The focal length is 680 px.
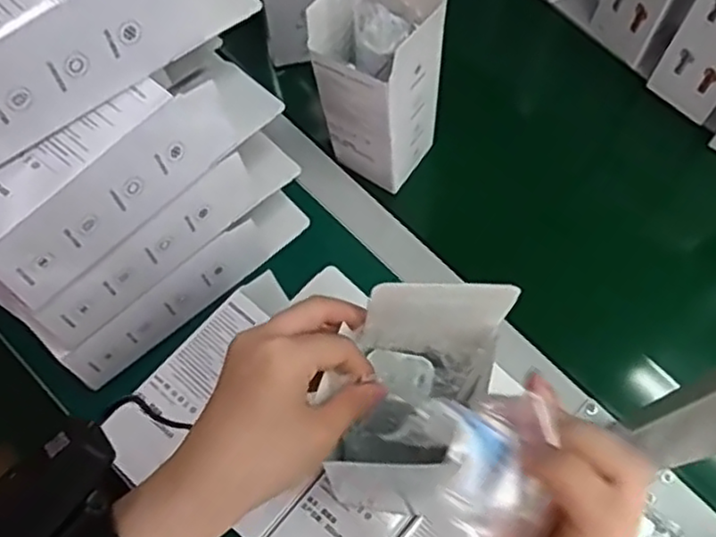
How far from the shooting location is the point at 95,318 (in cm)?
54.0

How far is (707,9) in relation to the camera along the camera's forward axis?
1.969ft

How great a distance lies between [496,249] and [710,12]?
1.493 feet

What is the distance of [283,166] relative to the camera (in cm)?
60.3

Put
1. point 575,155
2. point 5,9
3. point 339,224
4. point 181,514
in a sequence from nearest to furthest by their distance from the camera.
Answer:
point 181,514
point 5,9
point 339,224
point 575,155

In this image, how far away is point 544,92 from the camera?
87.5 centimetres

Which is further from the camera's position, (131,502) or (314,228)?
(314,228)

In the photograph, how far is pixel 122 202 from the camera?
0.487m

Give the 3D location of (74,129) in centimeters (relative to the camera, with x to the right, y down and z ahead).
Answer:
(-18.1, -8.7, 45.9)

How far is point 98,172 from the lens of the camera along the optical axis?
0.459m

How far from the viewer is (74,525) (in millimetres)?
302

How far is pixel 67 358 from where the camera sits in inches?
21.83

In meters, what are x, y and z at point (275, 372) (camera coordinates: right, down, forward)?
(-0.036, 0.047, 0.300)

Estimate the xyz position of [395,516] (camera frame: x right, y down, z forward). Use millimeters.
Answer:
(28, 185, 487)

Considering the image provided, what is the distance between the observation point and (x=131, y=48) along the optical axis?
0.459 m

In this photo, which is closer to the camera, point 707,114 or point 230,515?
point 230,515

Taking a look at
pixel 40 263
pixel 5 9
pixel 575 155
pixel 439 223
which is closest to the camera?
pixel 5 9

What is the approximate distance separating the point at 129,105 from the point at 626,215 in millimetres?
627

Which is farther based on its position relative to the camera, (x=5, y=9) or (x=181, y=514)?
(x=5, y=9)

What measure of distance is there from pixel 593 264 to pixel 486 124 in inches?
9.46

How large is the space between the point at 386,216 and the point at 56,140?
0.321 m

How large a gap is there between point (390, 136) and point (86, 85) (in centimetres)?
24.3

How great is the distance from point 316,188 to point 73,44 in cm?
26.5
